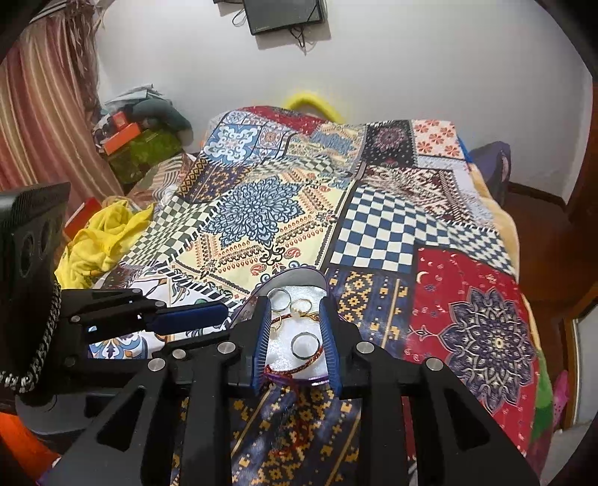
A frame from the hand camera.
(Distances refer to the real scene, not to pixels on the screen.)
The distance separating point (339, 365) and point (151, 317) is roughly 11 cm.
Depth comparison of point (151, 317) and point (130, 184): the farther is point (130, 184).
Point (145, 123) has a depth from the camera of 117 cm.
The camera is separated from point (134, 107) by 107 cm.
